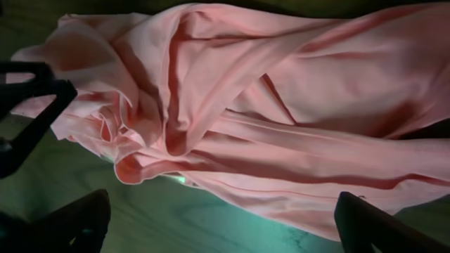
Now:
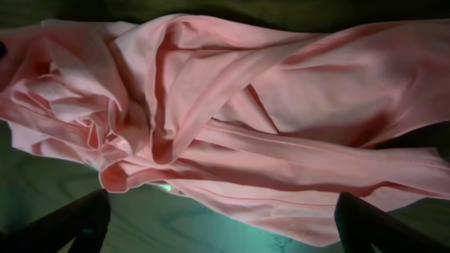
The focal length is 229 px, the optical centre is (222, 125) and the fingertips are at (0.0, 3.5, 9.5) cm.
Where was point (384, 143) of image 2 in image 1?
[411, 134]
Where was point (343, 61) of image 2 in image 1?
[365, 48]
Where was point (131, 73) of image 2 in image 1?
[144, 65]
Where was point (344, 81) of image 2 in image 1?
[366, 68]
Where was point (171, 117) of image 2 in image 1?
[185, 109]
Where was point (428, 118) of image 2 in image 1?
out of view
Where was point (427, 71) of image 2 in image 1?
out of view
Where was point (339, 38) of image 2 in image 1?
[360, 23]
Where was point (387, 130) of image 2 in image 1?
[414, 120]
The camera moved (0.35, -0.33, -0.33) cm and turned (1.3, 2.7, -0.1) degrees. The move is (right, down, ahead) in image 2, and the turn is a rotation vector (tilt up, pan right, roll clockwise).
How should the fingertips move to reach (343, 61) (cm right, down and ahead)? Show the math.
Same point in image 1: (365, 48)
Lens distortion: small
With the camera's turn undone = (365, 48) rotated by (-1.3, -2.7, 0.1) degrees = (350, 56)
Parallax in x = 350 − 343 = 7 px, too small to triangulate
Depth ≈ 17.4 cm
Right of the camera = (x − centre x) × depth ÷ focal length = (343 − 222) × 17.4 ÷ 229 = 9.2 cm
Down from the camera = (y − centre y) × depth ÷ focal length = (61 − 125) × 17.4 ÷ 229 = -4.9 cm
Offset = (right, down, depth) − fingertips = (9.2, -4.9, 17.4) − (0.0, 3.5, 9.5) = (9.2, -8.4, 7.9) cm
If I closed now, would that point be between the fingertips? no
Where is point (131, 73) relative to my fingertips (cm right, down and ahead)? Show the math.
Same point in image 1: (144, 65)
Lens distortion: small
With the camera's turn undone = (144, 65) rotated by (-1.3, -2.7, 0.1) degrees = (132, 69)
Parallax in y = 69 − 73 = -4 px, too small to triangulate
Depth ≈ 23.7 cm
Right of the camera ≈ -9.6 cm
Down from the camera ≈ -5.4 cm
Offset = (right, down, depth) − fingertips = (-9.6, -5.4, 23.7) − (0.0, 3.5, 9.5) = (-9.6, -8.9, 14.2) cm
If I closed now, would that point be between the fingertips? no
